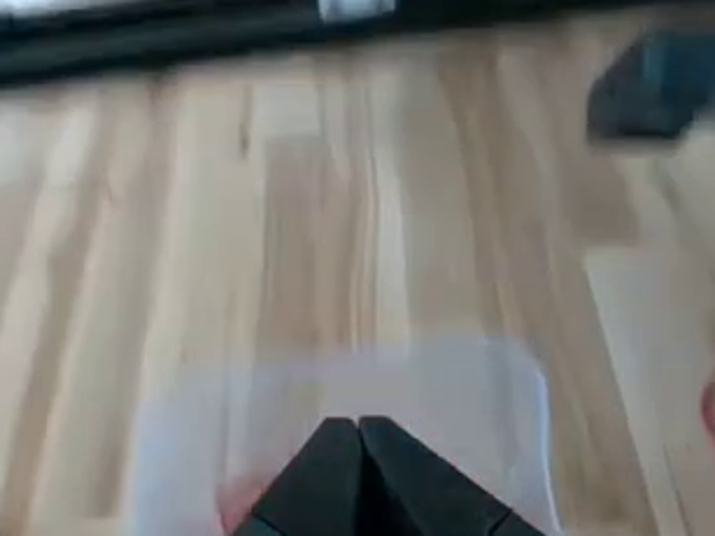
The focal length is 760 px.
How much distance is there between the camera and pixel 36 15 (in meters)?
0.580

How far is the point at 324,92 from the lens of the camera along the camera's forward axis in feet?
1.641

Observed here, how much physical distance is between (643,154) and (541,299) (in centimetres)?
11.6

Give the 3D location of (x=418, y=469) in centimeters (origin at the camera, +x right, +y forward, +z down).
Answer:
(0.7, 8.5, 2.3)

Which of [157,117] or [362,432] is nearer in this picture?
[362,432]

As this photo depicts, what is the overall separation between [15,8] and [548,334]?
0.493 metres

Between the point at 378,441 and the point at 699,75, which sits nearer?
the point at 378,441

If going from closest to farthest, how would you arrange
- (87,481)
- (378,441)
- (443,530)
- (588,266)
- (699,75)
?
1. (443,530)
2. (378,441)
3. (699,75)
4. (87,481)
5. (588,266)

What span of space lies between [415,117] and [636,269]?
0.166m

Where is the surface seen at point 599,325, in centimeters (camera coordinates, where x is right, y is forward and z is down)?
(11.2, 36.1, 2.7)

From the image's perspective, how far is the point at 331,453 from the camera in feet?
0.293

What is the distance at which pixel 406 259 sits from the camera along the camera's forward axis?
1.312ft

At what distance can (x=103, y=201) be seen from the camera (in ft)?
1.493

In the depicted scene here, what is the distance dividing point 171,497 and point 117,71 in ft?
1.112

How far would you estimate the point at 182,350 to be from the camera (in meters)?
0.375

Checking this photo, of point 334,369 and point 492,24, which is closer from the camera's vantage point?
point 334,369

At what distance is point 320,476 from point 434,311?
0.298 m

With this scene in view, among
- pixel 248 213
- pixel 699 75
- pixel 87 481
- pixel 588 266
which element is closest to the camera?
pixel 699 75

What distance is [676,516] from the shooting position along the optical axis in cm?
29.8

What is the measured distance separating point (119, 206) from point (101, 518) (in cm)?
20.1

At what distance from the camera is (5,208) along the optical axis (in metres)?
0.460

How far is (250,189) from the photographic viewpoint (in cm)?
44.8

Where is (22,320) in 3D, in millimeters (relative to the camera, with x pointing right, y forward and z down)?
(-184, 398, 28)
